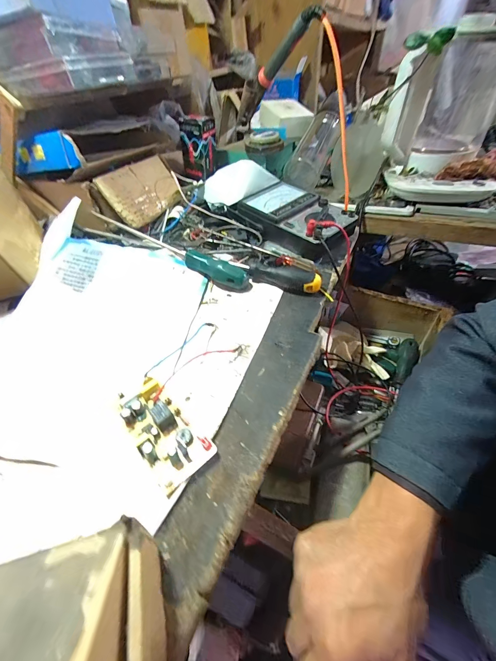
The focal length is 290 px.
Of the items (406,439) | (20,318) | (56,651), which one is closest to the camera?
(56,651)

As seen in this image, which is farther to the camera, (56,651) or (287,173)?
(287,173)

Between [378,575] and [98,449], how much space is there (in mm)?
244

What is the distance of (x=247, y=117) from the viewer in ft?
1.815

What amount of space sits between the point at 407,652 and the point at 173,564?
0.174 m

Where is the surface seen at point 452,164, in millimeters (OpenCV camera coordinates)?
(348, -283, 497)

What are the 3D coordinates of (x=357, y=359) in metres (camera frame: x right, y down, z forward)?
(0.184, 0.048, 0.490)

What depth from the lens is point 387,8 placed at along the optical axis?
1371 millimetres

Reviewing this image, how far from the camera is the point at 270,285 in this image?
398 mm

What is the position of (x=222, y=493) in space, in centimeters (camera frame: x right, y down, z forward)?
(-2.0, 12.6, 22.5)

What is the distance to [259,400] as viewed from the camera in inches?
10.98

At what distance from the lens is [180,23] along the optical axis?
535mm

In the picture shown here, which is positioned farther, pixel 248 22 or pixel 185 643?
pixel 248 22

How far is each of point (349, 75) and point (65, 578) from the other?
2032 mm

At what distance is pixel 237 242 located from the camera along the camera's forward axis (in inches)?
17.98

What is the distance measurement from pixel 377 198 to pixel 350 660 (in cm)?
60.4

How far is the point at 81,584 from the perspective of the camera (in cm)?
14.0

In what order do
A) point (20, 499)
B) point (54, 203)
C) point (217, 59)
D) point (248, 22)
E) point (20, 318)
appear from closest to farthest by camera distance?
point (20, 499) < point (20, 318) < point (54, 203) < point (217, 59) < point (248, 22)

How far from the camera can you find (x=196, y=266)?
407 mm

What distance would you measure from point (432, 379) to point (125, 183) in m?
0.503

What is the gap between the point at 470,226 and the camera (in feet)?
1.539

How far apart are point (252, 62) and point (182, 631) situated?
106.3 centimetres

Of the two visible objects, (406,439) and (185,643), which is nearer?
(185,643)
